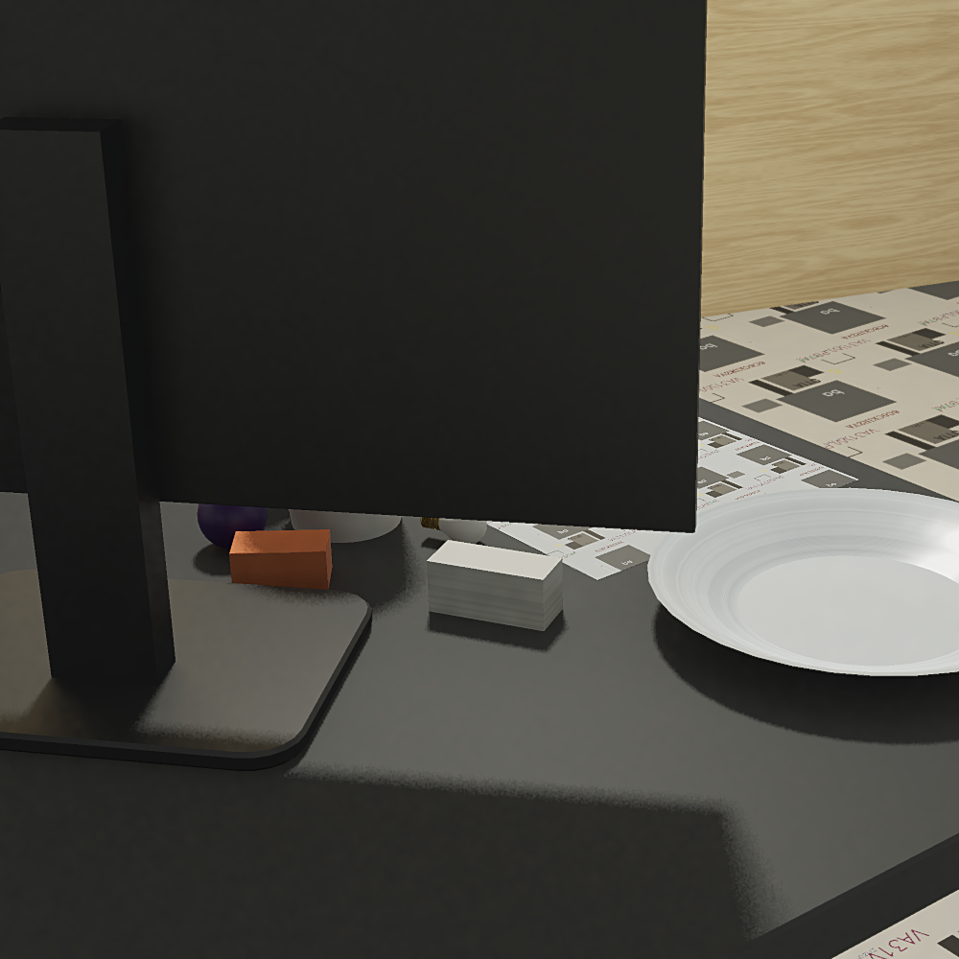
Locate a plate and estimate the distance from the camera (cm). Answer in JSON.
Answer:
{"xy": [822, 579], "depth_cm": 102.2}

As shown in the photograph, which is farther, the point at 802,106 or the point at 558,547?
the point at 802,106

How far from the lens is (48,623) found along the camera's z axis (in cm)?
92.0

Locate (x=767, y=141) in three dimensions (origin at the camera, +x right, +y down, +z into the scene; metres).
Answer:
(0.562, -0.659, 3.724)

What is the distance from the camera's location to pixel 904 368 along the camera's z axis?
351.3 cm

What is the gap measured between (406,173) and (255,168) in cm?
6.8

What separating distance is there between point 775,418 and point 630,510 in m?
2.478

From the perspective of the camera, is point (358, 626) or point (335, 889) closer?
point (335, 889)

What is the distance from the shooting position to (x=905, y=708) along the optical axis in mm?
904

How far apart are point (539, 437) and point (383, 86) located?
0.558 ft

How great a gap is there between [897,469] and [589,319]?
2.334 meters

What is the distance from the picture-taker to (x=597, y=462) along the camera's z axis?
2.817 ft

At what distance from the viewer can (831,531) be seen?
1062mm

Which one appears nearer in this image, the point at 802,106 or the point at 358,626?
the point at 358,626

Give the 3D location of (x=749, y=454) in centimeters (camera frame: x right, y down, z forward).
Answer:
(16.9, -1.6, 119.6)

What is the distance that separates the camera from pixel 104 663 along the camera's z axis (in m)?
0.923

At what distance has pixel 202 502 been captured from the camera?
2.977 ft

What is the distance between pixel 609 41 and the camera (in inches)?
30.87
